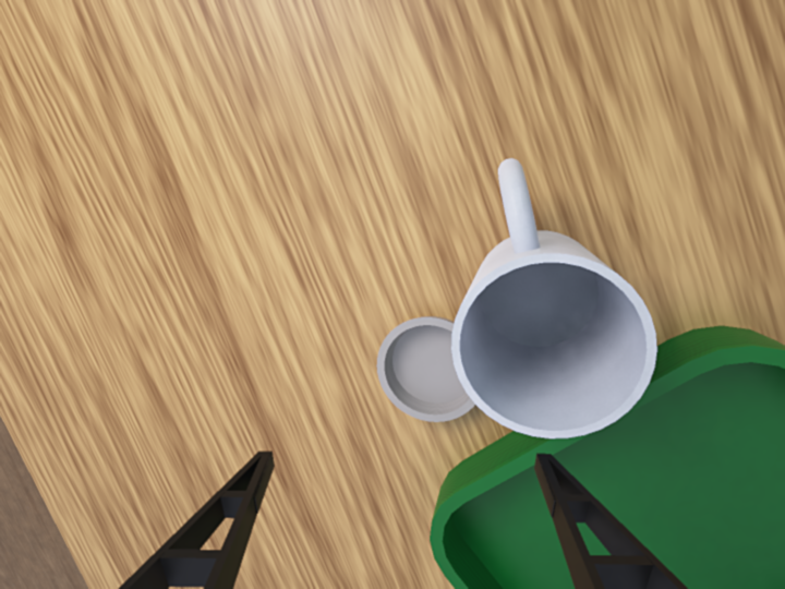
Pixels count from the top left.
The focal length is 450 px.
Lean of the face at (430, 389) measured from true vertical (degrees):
90
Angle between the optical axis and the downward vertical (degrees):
20
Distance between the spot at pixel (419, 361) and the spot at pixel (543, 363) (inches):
3.1
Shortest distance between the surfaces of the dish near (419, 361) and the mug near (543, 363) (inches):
0.3
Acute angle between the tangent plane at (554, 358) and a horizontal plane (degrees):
90
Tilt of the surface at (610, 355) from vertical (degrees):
0
